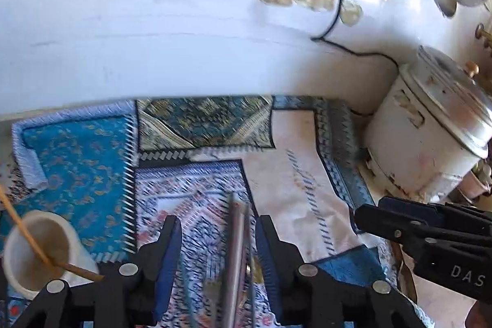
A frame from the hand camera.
**closest to cam between the white cup seen at x=25, y=271 and the patterned cloth seen at x=231, y=120?**
the white cup

**How wide do my fingers need to spread to hold the patterned cloth seen at x=231, y=120 (centimetres)?**
Around 8.4cm, I'd say.

**What is the true length of the patterned cloth seen at x=231, y=120, not its size in pixels (centimetres)?**
It's 24.1cm long.

**How far from the patterned cloth seen at x=231, y=120 is the white cup seen at x=25, y=271 (centimetres)?**
About 39.4cm.

